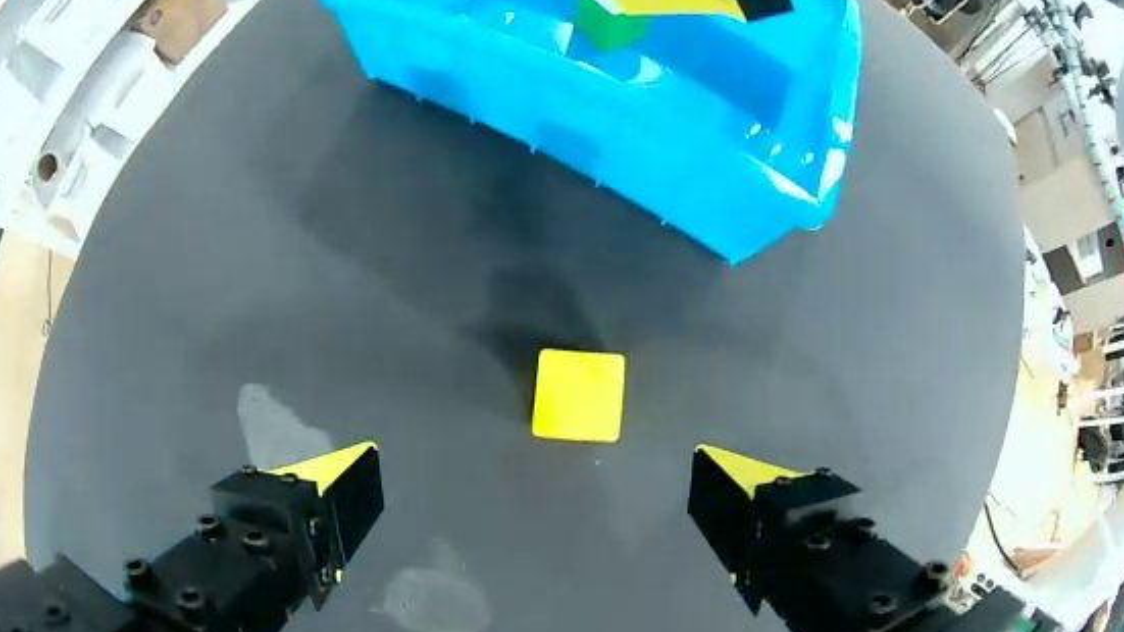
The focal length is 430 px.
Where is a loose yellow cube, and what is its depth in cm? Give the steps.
Pixel: (580, 396)
Edge pixels: (575, 442), (582, 352)
Apparent size = √((582 - 575)² + (442 - 352)²) = 90 px
Real size ≈ 3.1 cm
Distance = focal length · real size / apparent size = 430 · 3.1 / 90 = 14.8 cm
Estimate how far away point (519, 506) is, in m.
0.165
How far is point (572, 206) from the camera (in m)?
0.195
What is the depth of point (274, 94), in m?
0.211
